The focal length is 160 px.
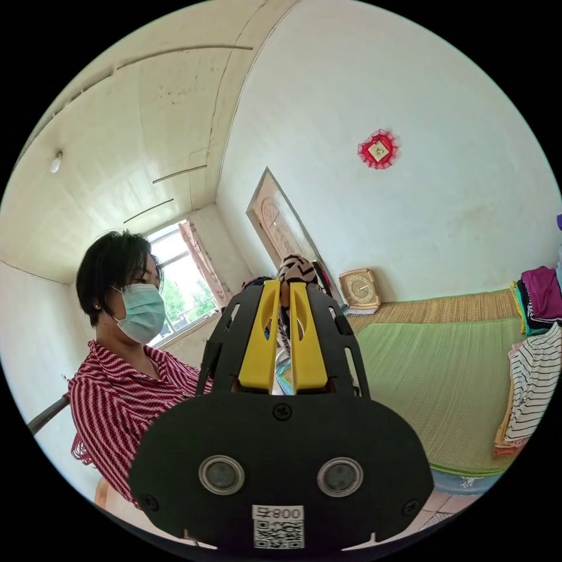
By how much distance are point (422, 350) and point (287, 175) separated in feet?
6.055

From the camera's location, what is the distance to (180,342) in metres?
2.830

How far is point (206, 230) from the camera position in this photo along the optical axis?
3129 millimetres

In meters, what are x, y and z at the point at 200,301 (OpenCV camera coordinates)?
(-1.702, 0.336, 3.184)

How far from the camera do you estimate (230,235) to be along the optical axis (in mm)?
3359

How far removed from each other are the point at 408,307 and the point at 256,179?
7.186ft

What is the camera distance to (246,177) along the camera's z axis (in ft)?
6.535

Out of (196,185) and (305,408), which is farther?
(196,185)

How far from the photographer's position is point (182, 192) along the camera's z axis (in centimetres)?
228.6

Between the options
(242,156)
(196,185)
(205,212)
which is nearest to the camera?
(242,156)

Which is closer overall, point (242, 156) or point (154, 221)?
point (242, 156)

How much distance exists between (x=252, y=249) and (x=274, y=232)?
811mm

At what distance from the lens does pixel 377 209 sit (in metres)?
1.004

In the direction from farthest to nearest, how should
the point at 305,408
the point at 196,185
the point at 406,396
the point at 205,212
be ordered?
1. the point at 205,212
2. the point at 196,185
3. the point at 406,396
4. the point at 305,408

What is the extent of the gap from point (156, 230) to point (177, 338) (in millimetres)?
2240

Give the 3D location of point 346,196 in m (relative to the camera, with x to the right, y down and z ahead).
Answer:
(0.520, -0.715, 1.141)

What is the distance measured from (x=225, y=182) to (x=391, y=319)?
311.9 centimetres

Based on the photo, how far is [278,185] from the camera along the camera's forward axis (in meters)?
1.653

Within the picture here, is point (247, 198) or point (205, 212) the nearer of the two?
point (247, 198)

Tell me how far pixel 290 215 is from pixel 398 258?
4.039ft

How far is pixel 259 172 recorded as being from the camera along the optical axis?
5.737ft

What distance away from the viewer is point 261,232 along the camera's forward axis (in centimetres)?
252.4

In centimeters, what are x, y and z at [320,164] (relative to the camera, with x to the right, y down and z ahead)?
(33.1, -102.3, 114.4)
